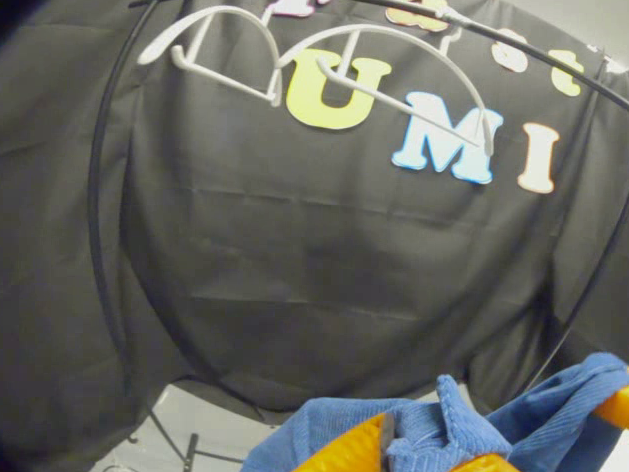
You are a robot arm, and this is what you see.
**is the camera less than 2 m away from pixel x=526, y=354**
yes

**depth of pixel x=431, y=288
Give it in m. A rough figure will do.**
0.96 m

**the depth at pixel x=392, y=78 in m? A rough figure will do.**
0.85 m

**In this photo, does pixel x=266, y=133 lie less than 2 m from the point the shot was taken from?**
yes

